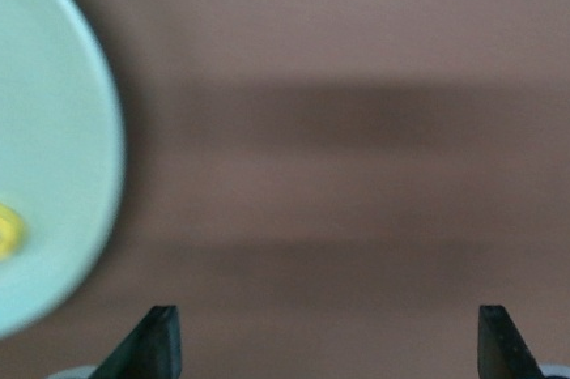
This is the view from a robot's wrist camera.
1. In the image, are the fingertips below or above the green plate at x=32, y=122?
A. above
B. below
B
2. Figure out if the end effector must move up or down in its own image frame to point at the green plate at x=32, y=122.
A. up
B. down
A
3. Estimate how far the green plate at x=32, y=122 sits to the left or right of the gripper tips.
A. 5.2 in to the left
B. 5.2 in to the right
A
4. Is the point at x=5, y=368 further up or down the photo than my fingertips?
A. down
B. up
A
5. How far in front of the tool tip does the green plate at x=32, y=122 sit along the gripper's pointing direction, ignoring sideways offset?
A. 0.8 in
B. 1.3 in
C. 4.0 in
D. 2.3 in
D
